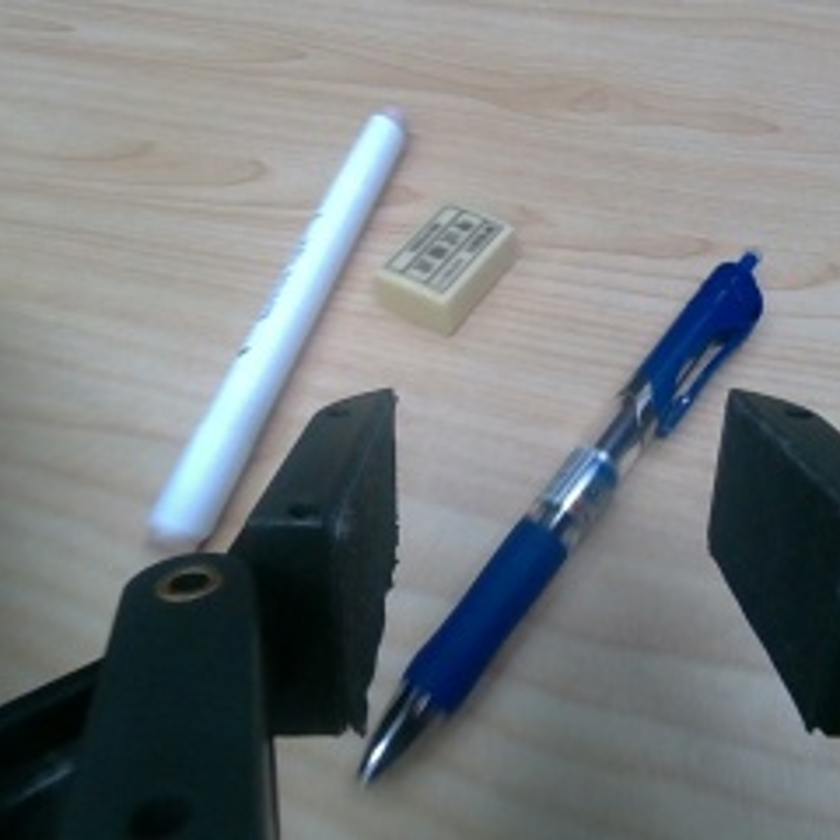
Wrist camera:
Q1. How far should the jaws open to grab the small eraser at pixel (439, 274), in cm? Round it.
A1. 2 cm

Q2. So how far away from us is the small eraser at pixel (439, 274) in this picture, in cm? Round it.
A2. Roughly 18 cm from the viewpoint.

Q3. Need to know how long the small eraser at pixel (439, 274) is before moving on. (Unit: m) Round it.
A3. Around 0.03 m, longest side.

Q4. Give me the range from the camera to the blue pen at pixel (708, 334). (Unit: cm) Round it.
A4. The depth is 17 cm.

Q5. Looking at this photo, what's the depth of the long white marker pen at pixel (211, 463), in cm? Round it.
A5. It's 16 cm away.

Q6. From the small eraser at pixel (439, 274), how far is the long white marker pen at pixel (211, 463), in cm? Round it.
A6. It's about 7 cm.

